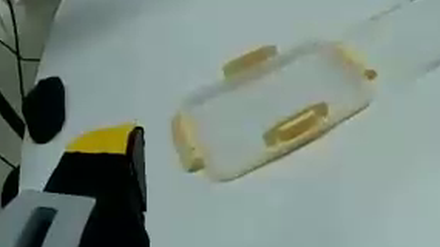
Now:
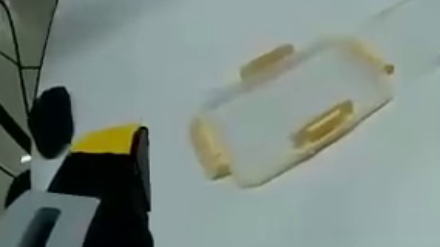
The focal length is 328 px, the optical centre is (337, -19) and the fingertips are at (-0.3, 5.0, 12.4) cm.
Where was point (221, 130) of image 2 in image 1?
[196, 124]
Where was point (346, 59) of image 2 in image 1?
[328, 63]
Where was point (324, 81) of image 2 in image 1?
[305, 83]
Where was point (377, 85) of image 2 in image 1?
[358, 89]
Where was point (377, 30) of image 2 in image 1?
[362, 36]
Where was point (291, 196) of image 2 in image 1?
[268, 192]
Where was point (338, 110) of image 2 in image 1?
[312, 111]
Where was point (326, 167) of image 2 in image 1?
[304, 165]
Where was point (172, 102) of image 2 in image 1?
[160, 98]
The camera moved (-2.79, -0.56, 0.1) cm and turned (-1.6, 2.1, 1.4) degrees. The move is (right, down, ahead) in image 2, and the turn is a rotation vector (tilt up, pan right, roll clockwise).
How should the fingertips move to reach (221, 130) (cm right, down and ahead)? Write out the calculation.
In image 1: (196, 124)
Lens distortion: too large to triangulate
Estimated depth: about 27.2 cm
Right of the camera: about -10.9 cm
Down from the camera: about 14.0 cm
Offset = (right, down, depth) - fingertips = (-10.9, 14.0, 27.2) - (-0.3, 5.0, 12.4) = (-10.6, 9.0, 14.8) cm
Between the fingers? no
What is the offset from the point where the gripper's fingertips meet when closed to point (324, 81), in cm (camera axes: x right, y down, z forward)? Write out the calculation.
In image 1: (305, 83)
Lens distortion: small
Corrected for the turn = (305, 83) rotated by (1.6, -2.1, -1.4) degrees = (296, 74)
Shift in x = 296 - 324 = -28 px
Pixels from centre = 296 - 337 = -41 px
Depth = (focal length * move right - pixels from centre * move ahead) / shift = (328 * (-2.79) - (-41) * 0.1) / (-28) = (-915.12 - (-4.1)) / (-28) = -911.02 / (-28) = 32.5 cm
Right of the camera: about -1.3 cm
Down from the camera: about 10.2 cm
Offset = (right, down, depth) - fingertips = (-1.3, 10.2, 32.5) - (-0.3, 5.0, 12.4) = (-1.0, 5.2, 20.1) cm
Between the fingers? no
